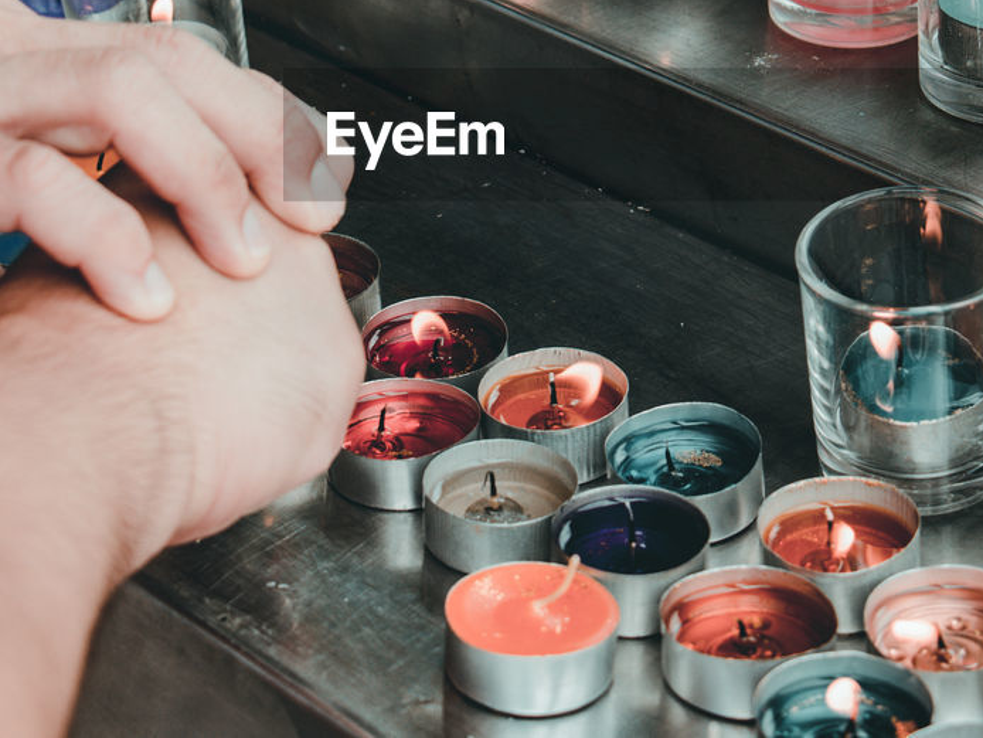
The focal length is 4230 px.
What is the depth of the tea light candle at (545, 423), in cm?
109.5
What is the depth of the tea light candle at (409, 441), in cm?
109.1
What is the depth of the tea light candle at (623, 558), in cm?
104.1
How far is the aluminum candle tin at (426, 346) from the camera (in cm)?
112.3
